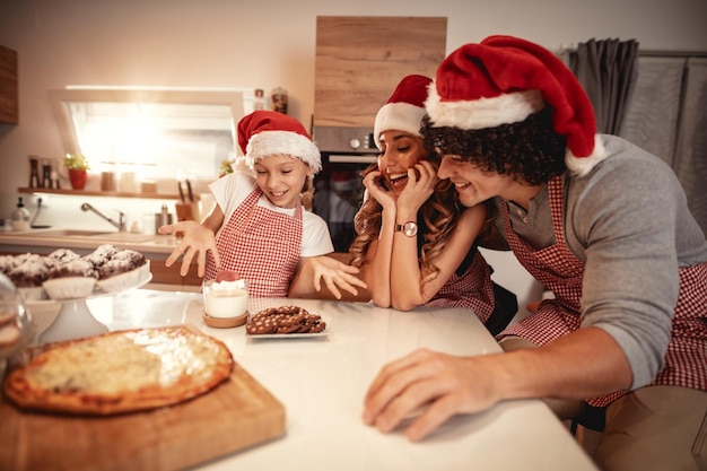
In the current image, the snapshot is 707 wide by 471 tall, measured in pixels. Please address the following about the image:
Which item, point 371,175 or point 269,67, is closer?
point 371,175

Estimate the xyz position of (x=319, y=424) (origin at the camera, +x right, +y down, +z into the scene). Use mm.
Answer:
(-52, 283, 607)

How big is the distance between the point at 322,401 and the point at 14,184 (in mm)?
4184

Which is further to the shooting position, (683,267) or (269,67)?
(269,67)

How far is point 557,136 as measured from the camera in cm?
99

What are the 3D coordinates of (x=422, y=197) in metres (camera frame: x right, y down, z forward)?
(0.24, -0.13, 1.38)

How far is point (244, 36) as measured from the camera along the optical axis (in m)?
3.21

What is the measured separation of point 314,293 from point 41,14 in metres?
3.65

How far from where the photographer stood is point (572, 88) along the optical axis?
883 mm

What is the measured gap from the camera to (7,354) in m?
0.65

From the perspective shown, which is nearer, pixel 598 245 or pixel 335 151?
pixel 598 245

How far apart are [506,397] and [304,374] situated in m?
0.36

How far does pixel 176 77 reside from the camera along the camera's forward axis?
10.8 ft

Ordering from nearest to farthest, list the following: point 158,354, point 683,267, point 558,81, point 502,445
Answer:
1. point 502,445
2. point 158,354
3. point 558,81
4. point 683,267

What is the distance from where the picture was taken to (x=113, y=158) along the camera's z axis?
3.50 metres

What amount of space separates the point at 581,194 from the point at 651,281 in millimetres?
256

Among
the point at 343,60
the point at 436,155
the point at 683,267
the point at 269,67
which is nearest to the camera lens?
the point at 683,267

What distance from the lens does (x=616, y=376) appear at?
2.39 ft

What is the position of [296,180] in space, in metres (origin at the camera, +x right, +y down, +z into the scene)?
(-0.23, -0.23, 1.65)

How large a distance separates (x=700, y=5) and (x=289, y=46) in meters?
3.00

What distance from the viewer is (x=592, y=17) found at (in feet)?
9.73

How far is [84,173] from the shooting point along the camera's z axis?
341 cm

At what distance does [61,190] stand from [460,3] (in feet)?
11.5
